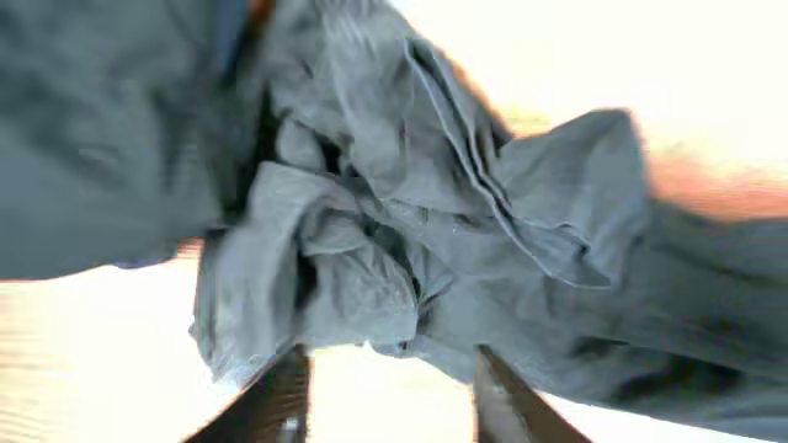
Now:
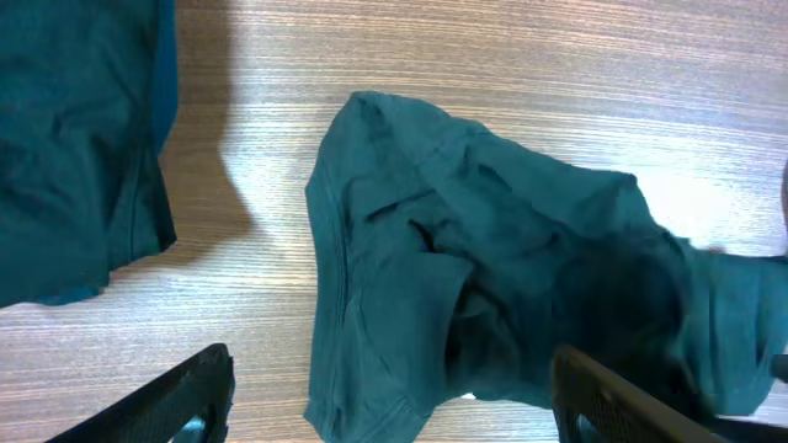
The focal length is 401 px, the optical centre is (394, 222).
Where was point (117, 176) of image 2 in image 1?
[177, 134]
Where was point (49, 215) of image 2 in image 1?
[109, 178]
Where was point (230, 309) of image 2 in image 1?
hidden
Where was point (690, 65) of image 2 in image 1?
out of view
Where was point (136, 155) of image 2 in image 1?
[197, 110]
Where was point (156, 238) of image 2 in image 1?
[219, 207]
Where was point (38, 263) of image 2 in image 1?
[101, 230]
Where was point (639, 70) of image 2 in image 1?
out of view
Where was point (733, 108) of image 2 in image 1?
out of view
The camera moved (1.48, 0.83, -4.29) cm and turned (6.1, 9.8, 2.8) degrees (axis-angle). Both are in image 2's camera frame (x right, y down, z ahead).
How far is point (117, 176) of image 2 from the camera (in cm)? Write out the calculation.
Match in image 1: (177, 134)
Lens distortion: small
Corrected for the turn = (177, 134) rotated by (-6.1, -9.8, -2.8) degrees = (80, 184)
Parallax in x = 80 - 117 = -37 px
Pixels from centre = 80 - 394 = -314 px
Depth = (focal length * move right - pixels from centre * move ahead) / parallax = (401 * 1.48 - (-314) * (-4.29)) / (-37) = (593.48 - 1347.06) / (-37) = -753.58 / (-37) = 20.4 cm
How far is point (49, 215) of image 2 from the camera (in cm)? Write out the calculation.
Match in image 1: (109, 178)
Lens distortion: small
Corrected for the turn = (109, 178) rotated by (-6.1, -9.8, -2.8) degrees = (-9, 235)
Parallax in x = -9 - 49 = -58 px
Pixels from centre = -9 - 394 = -403 px
Depth = (focal length * move right - pixels from centre * move ahead) / parallax = (401 * 1.48 - (-403) * (-4.29)) / (-58) = (593.48 - 1728.87) / (-58) = -1135.39 / (-58) = 19.6 cm
